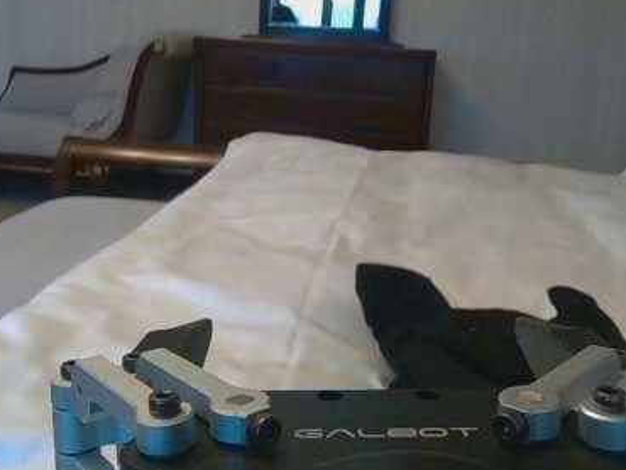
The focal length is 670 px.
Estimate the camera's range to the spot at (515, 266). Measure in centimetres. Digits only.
83
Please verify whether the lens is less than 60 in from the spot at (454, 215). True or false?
True
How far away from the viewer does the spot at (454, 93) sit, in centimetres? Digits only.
356
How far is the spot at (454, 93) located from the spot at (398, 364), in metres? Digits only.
3.21
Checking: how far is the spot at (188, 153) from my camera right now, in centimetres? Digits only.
182
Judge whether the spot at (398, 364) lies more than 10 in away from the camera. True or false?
True
